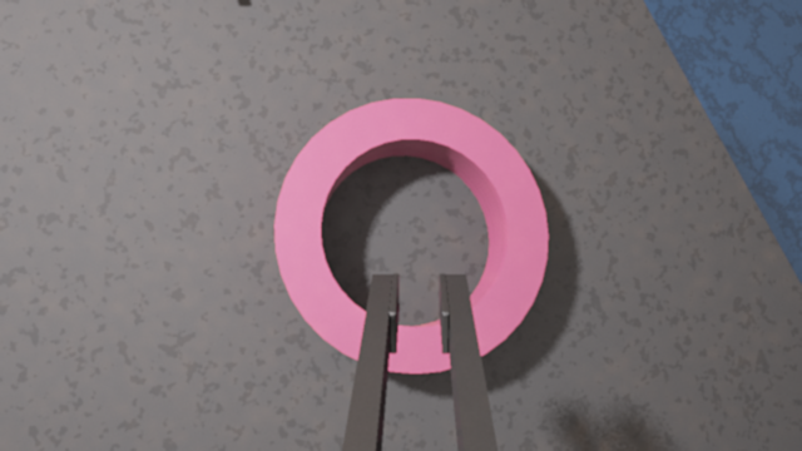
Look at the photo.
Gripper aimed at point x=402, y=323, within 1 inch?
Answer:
no
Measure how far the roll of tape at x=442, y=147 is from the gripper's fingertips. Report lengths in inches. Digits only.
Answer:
3.8
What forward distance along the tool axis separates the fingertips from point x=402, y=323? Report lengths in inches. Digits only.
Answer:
2.9
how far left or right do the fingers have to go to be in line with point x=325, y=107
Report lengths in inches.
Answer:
1.7 to the left
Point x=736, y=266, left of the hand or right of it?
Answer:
right
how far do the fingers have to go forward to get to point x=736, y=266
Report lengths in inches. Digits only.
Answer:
4.5
